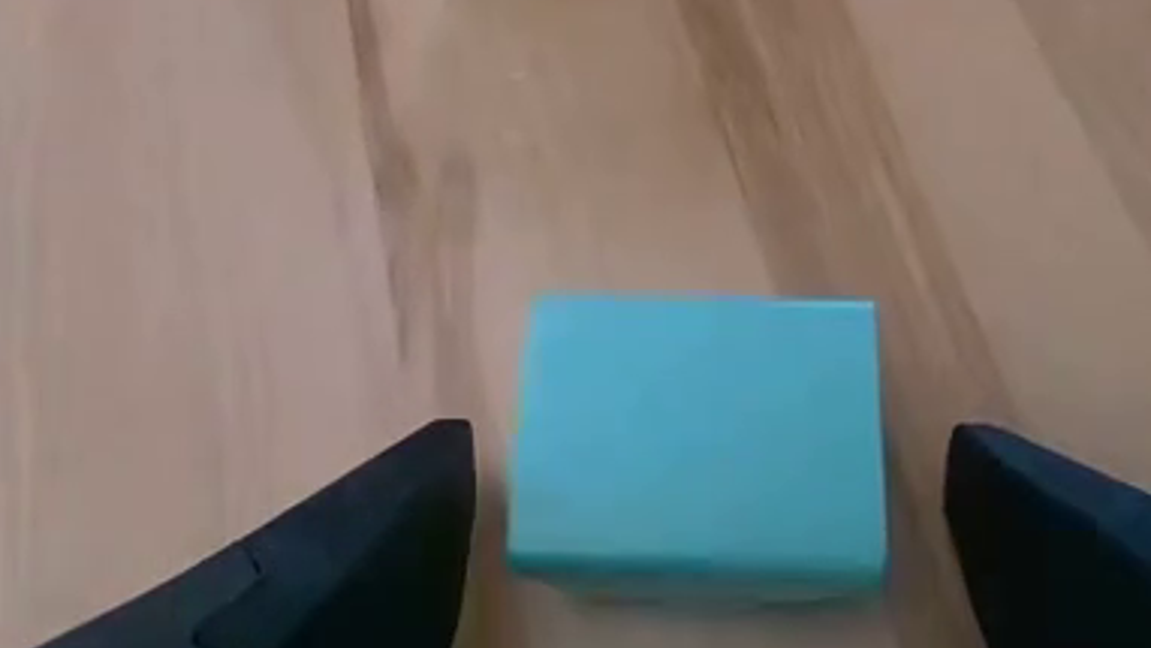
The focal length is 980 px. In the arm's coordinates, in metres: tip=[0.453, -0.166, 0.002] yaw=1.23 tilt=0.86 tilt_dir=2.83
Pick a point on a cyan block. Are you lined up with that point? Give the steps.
Cyan block: pixel (700, 450)
Going straight down, the gripper lands at: (713, 482)
Gap right in the picture ≈ -0.002 m
Gap up in the picture ≈ -0.002 m
Picture right, in the arm's axes = (cos(yaw), sin(yaw)) = (cos(1.23), sin(1.23)) = (0.334, 0.942)
Picture up, in the arm's axes = (-sin(yaw), cos(yaw)) = (-0.942, 0.334)
Move = gap right × picture right + gap up × picture up = -0.002 × (0.334, 0.942) + (-0.002) × (-0.942, 0.334) = (0.001, -0.003) m
Goal = tip + move = (0.453, -0.166) + (0.001, -0.003) = (0.454, -0.169) m
Distance to move = √(0.001² + (-0.003)²) = 0.003 m
Lined up (within 0.02 m)? 0.003 < 0.02, so yes
